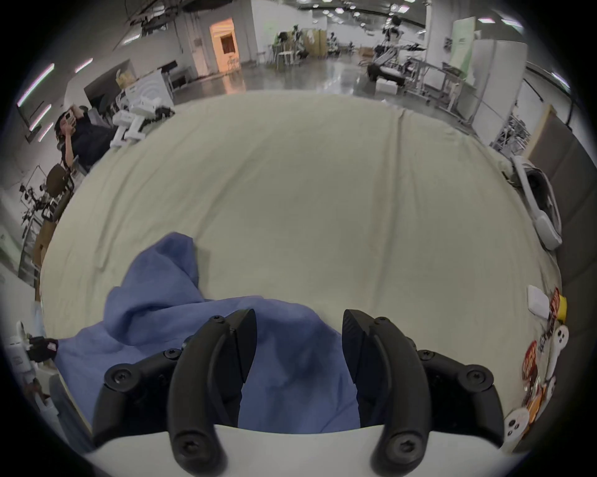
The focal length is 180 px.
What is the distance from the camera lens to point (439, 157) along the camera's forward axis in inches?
9.92

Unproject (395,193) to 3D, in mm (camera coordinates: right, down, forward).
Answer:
(127, -60, 207)

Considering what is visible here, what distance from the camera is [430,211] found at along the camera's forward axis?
0.624ft

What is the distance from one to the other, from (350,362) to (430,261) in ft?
0.449

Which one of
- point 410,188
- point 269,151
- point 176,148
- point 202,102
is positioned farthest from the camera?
point 202,102

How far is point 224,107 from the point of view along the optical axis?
0.422 meters

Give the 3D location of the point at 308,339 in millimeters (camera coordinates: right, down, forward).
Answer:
(10, 99, 156)

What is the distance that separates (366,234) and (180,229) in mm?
224

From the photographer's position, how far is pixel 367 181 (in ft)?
0.716

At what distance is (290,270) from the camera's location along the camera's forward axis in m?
0.165

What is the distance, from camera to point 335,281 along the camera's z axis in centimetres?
15.7

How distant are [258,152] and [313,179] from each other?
0.111 meters

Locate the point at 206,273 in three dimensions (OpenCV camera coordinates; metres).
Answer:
(-0.095, 0.035, 0.166)

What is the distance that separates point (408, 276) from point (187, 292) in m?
0.221

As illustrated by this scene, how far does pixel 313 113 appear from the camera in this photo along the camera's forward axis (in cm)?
33.5

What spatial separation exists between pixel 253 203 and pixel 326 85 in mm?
3068

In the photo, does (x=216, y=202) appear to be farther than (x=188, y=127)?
No

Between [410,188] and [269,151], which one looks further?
[269,151]

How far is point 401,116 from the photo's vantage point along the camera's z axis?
0.343 metres

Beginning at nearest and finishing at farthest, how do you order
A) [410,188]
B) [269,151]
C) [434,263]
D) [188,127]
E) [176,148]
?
[434,263] → [410,188] → [269,151] → [176,148] → [188,127]

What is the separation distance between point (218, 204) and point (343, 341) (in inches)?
8.16

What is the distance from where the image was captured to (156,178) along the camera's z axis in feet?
0.858

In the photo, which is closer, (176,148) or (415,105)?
(176,148)
